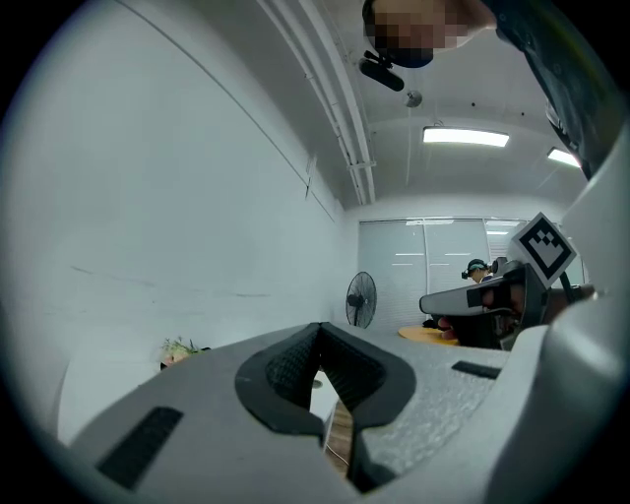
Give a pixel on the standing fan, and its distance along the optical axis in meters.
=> column 361, row 299, 1.99 metres
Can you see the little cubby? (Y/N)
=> N.
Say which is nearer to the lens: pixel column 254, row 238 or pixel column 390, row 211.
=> Pixel column 254, row 238.
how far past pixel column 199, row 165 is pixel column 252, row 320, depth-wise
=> 0.30 metres.
